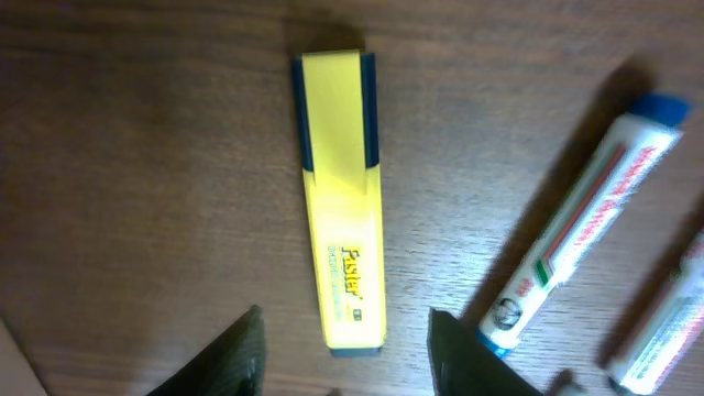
How far is the fingertip position from the yellow highlighter at [333, 75]? Answer in metres. Return JSON.
=> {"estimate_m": 0.068}
